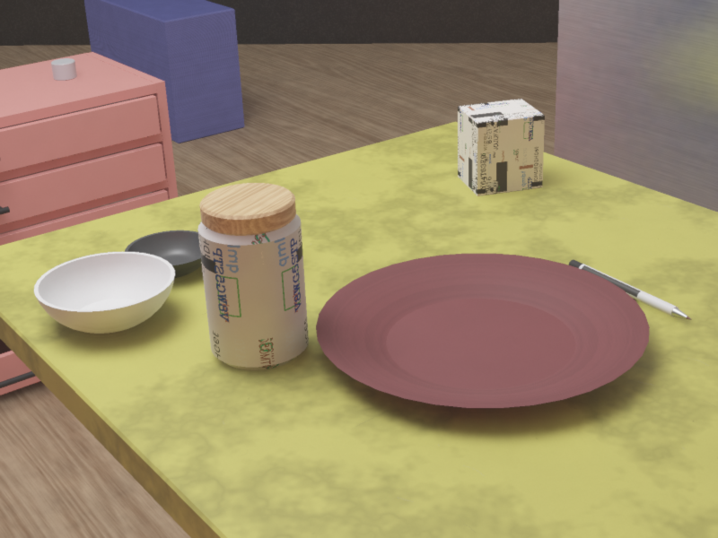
What's the spatial distance between the plate at x=482, y=330 and the jar at x=253, y=275?
Roughly 18.8 cm.
distance from camera to the box at x=500, y=147?
Roughly 111.7 cm.
What is the distance between the camera and the plate at x=482, y=330?
Roughly 86.9 cm.
camera to the spot at pixel x=621, y=307 distance pls
Roughly 86.5 cm.
From the camera's point of view, is the jar at x=253, y=275 more than 33 cm away? Write 1 for yes and 0 for no.
1
